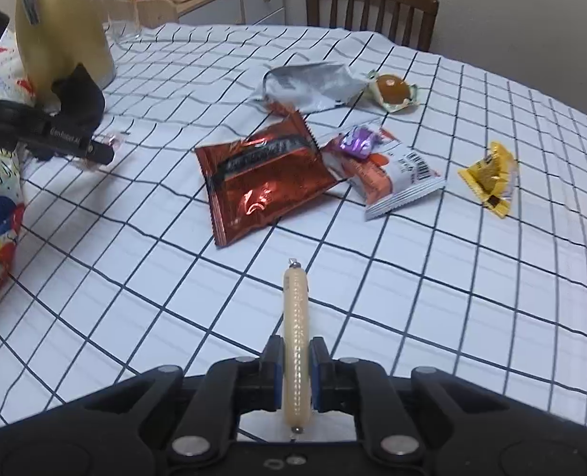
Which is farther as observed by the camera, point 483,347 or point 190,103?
point 190,103

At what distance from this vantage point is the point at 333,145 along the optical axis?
0.928ft

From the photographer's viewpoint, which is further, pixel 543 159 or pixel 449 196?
pixel 543 159

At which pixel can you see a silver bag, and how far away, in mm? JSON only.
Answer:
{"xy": [305, 85], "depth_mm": 360}

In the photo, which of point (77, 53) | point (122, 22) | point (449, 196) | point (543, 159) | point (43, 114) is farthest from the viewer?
point (122, 22)

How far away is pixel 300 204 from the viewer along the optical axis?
0.919ft

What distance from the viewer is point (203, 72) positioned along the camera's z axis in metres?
0.45

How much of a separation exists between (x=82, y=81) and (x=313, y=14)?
939 millimetres

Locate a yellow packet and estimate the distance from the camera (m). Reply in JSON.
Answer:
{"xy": [493, 176], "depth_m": 0.266}

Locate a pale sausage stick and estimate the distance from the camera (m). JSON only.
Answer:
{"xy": [296, 313], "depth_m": 0.144}

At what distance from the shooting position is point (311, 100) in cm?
36.4

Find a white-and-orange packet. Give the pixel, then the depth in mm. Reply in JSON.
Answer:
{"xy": [395, 176], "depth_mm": 262}

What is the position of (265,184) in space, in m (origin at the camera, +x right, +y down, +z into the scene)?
(-0.020, -0.039, 0.257)

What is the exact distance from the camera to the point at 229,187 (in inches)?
10.01

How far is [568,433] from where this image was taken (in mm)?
47

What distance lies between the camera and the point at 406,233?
26.0 cm

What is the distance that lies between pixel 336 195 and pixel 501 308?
0.16 meters

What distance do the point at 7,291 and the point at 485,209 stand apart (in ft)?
1.40

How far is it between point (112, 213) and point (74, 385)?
0.15 m

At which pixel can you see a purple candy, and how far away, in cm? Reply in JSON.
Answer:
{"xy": [358, 141], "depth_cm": 27.3}

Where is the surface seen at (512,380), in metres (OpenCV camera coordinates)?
(0.141, 0.089, 0.183)

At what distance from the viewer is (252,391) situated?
89mm

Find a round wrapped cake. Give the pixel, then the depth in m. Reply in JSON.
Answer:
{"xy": [393, 90], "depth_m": 0.357}
